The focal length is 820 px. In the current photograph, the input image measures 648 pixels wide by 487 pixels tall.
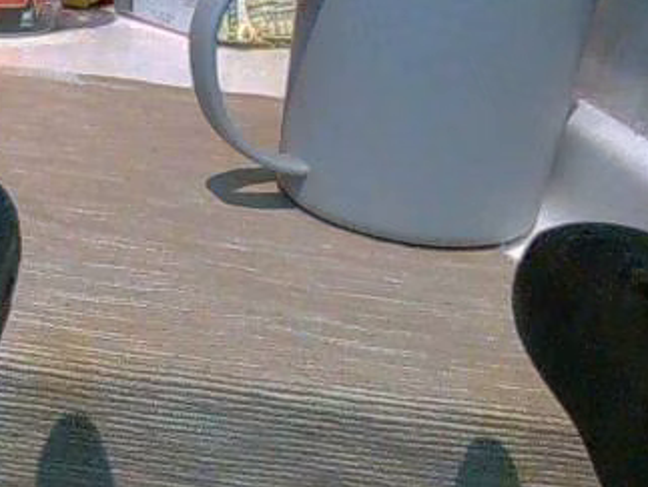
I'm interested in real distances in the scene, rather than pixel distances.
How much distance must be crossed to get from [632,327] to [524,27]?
12.4 centimetres

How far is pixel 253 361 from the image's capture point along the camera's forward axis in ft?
0.512

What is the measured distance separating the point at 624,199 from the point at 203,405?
121mm

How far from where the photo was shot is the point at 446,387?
16.0cm

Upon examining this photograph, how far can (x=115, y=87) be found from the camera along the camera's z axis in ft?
1.094

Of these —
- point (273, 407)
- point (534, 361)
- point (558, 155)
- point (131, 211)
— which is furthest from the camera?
point (558, 155)

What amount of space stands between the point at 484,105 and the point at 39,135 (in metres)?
0.145

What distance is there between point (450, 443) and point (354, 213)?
7.9 cm

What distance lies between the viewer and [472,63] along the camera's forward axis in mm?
198

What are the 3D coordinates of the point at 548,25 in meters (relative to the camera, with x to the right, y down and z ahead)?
(0.053, -0.052, 0.198)

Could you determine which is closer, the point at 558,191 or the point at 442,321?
the point at 442,321

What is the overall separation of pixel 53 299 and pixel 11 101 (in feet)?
0.515

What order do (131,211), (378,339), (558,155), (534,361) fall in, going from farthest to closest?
(558,155) > (131,211) > (378,339) > (534,361)

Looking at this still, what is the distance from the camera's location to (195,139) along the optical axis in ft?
0.915

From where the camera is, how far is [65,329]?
155 mm

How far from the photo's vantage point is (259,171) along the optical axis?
0.258 meters

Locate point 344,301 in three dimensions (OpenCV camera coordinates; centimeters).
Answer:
(0.4, 1.3, 18.5)

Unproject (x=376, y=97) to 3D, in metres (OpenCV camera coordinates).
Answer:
(0.013, -0.037, 0.206)

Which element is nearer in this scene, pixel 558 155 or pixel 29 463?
pixel 29 463

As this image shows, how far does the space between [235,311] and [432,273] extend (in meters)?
0.056

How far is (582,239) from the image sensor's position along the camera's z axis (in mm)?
100

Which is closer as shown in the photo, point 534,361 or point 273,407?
point 534,361

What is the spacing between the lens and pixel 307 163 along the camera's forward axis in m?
0.223
